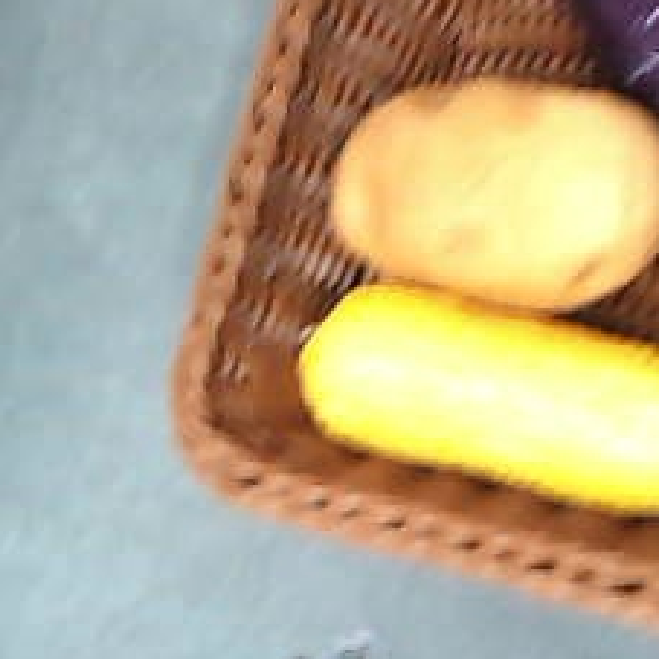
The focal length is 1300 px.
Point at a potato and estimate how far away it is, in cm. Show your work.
Pixel: (512, 193)
Opposite edges: (494, 299), (519, 83)
Size in pixels = √((519 − 494)² + (299 − 83)²) = 217 px
Physical size ≈ 5.5 cm
Distance from the camera = focal length × physical size ÷ size in pixels = 1300 × 5.5 ÷ 217 = 32.9 cm
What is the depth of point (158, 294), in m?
0.437
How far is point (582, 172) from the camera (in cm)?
32.0
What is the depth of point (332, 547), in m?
0.403
